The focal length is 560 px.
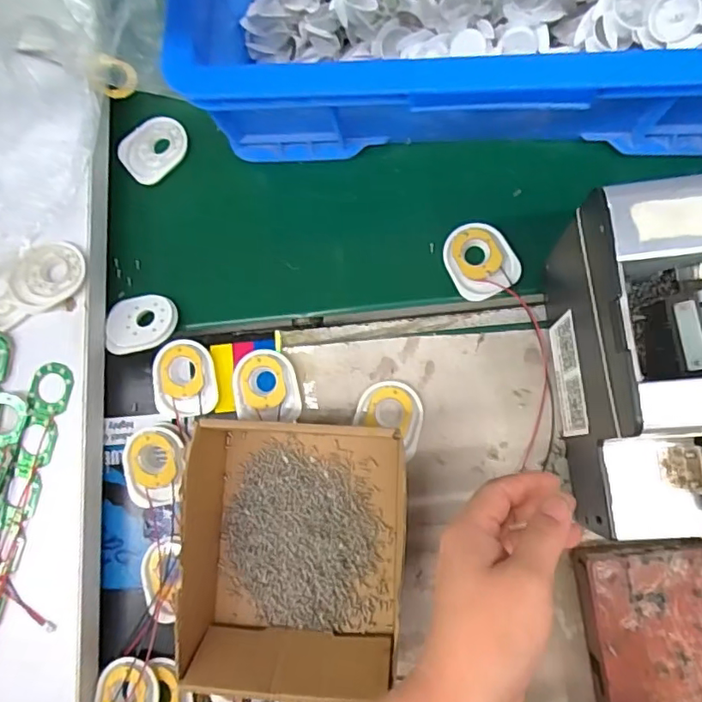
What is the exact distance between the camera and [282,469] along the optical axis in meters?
0.40

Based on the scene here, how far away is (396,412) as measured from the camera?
0.41m

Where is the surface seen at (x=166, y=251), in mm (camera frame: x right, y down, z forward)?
(-153, -83, 462)

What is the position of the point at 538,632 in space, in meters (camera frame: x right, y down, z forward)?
(0.079, 0.119, 0.237)

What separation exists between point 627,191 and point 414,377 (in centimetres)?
19.0

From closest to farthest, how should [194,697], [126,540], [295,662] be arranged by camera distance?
[295,662] < [194,697] < [126,540]

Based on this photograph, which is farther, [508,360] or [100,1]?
[100,1]

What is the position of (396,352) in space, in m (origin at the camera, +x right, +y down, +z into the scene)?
(0.034, 0.001, 0.412)

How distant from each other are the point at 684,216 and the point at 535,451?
0.624ft

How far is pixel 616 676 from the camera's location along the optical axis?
333 millimetres

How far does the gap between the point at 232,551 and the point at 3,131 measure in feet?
1.20

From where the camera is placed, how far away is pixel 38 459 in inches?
15.98

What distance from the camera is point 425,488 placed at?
0.40m

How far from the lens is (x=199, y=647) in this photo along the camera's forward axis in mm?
370

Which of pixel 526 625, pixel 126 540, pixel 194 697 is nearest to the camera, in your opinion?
pixel 526 625

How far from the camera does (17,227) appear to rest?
1.435ft

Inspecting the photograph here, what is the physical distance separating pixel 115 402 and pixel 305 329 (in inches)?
6.33

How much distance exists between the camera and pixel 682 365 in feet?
0.94

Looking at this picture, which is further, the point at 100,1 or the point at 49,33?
the point at 100,1

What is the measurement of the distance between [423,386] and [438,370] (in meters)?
0.02

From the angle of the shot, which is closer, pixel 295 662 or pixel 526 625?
pixel 526 625

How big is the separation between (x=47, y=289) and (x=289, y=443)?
0.690 feet

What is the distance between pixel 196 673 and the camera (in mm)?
355
